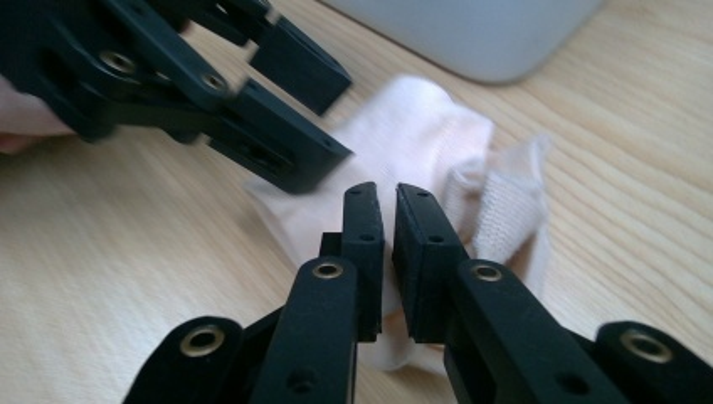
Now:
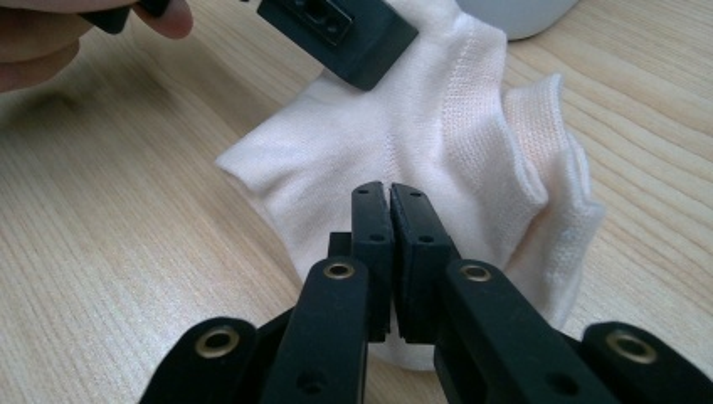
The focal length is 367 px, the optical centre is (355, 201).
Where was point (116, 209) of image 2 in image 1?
[141, 231]
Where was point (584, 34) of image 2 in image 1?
[562, 79]
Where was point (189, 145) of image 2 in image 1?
[207, 173]
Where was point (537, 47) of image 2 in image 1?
[521, 90]
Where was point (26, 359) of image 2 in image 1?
[61, 367]
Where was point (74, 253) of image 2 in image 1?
[103, 271]
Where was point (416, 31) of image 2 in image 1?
moved
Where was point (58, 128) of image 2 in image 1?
[86, 155]
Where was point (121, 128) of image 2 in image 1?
[145, 156]
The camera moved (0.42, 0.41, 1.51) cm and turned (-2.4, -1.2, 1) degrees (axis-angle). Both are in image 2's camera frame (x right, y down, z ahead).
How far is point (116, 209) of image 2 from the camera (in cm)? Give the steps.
In image 1: (141, 231)
Lens distortion: small
Corrected for the turn = (141, 231) rotated by (2.4, 1.2, -1) degrees = (152, 219)
Shift in x = 152 - 116 = 36 px
Pixels from centre = 152 - 355 = -203 px
Depth = (focal length * move right - pixels from centre * move ahead) / shift = (367 * 0.42 - (-203) * 1.51) / 36 = (154.14 - (-306.53)) / 36 = 460.67 / 36 = 12.8 cm
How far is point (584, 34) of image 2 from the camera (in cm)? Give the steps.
In image 1: (562, 79)
Lens distortion: small
Corrected for the turn = (562, 79) rotated by (2.4, 1.2, -1) degrees = (573, 56)
Shift in y = 56 - 34 = 22 px
Pixels from centre = 56 - 201 = -145 px
Depth = (focal length * move down - pixels from centre * move ahead) / shift = (367 * 0.41 - (-145) * 1.51) / 22 = (150.47 - (-218.95)) / 22 = 369.42 / 22 = 16.8 cm
